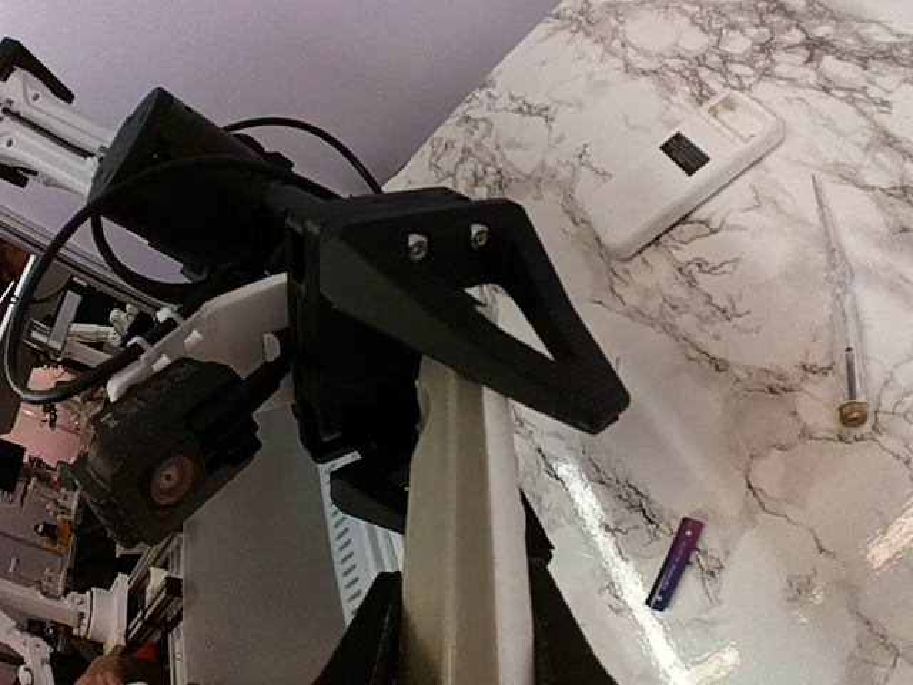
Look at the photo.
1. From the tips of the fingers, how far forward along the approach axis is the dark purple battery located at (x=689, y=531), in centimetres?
6.6 cm
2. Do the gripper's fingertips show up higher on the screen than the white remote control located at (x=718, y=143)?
No
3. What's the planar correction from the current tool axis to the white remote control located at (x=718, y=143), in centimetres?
Right 15.4 cm; up 8.2 cm
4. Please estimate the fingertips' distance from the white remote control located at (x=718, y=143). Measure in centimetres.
26.6 cm
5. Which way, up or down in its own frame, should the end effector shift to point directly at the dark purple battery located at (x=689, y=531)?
Down
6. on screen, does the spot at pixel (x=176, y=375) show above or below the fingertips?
Above
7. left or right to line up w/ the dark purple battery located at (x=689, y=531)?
Right
